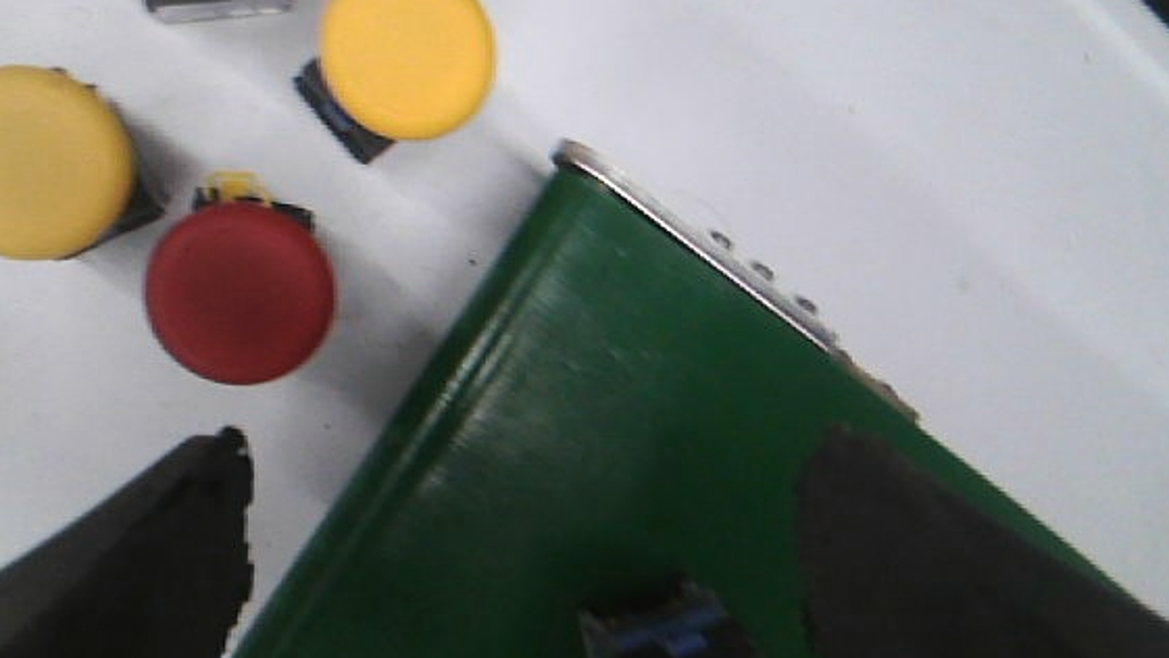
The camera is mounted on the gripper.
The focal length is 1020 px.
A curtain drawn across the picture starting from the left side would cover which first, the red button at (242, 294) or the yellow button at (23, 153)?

the yellow button

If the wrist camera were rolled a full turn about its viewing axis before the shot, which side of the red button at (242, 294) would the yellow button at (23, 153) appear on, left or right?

left

